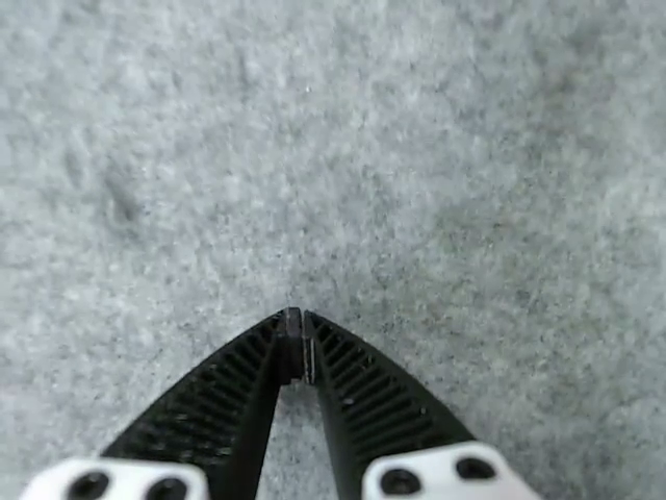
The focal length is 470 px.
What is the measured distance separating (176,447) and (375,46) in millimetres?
111

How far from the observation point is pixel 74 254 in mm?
132

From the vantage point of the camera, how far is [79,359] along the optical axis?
13.0 cm

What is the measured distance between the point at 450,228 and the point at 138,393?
96 millimetres

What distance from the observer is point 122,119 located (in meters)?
0.134

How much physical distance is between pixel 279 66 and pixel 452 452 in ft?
0.348

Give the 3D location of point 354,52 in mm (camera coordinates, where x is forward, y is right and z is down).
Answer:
(133, 10, -53)

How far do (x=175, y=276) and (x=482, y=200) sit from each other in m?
0.087

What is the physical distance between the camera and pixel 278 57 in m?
0.133

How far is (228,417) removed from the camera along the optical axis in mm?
90

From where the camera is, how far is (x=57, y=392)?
0.130 m

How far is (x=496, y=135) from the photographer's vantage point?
13.0cm

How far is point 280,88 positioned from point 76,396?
0.334 feet

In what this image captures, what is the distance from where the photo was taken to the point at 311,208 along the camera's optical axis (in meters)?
0.130

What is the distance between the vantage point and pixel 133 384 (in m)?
0.129

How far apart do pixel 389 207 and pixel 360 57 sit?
0.043 metres

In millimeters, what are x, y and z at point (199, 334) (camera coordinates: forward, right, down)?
(130, -33, 25)

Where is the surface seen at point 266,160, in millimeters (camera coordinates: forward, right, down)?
(132, -15, -23)
